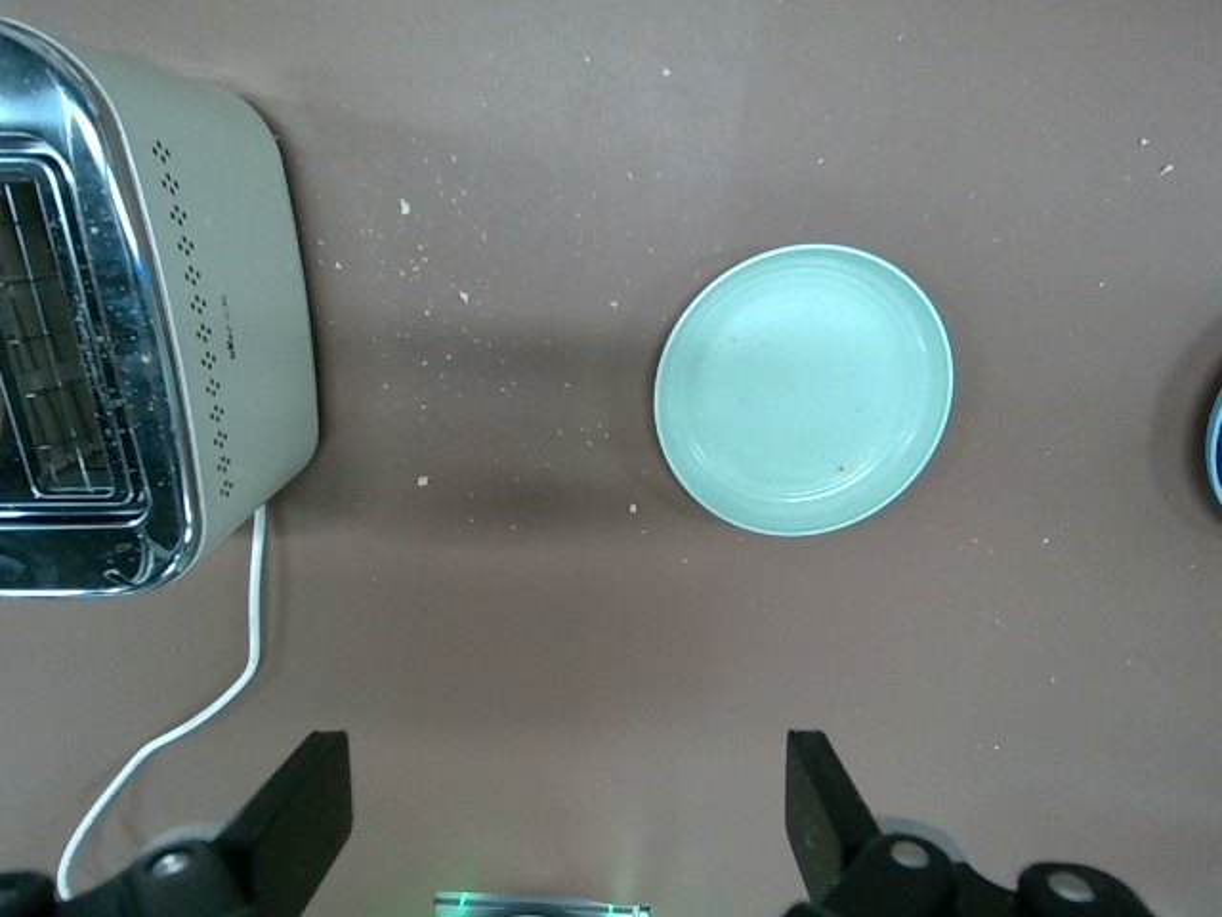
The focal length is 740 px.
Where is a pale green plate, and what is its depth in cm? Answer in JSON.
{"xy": [802, 415], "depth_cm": 51.5}
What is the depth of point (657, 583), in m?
0.562
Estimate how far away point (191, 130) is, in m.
0.348
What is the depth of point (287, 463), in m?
0.455
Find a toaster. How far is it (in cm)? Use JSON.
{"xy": [210, 346], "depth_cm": 35.3}
